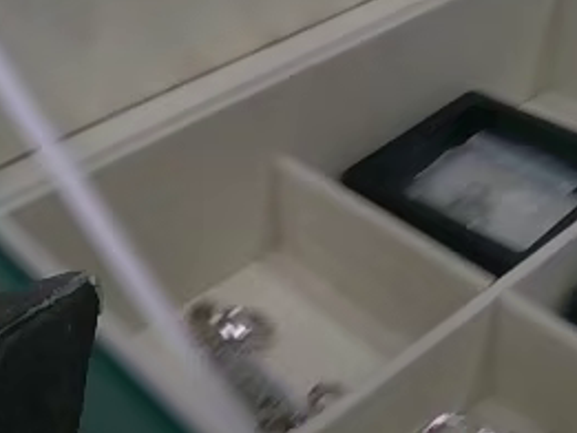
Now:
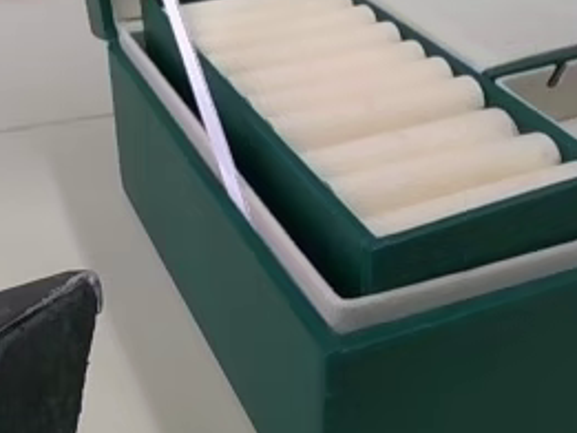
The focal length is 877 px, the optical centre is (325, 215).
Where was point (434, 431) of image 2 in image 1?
out of view
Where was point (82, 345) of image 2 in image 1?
on the gripper
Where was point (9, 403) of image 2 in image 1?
on the gripper
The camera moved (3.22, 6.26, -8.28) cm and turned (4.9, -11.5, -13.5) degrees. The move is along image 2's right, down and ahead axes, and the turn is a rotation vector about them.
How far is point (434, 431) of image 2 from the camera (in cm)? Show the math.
Same point in image 1: out of view, so can't triangulate
Estimated depth ≈ 19.6 cm
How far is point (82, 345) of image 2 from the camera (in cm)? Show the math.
Same point in image 1: it moves with the camera, so can't triangulate
Estimated depth ≈ 9.7 cm
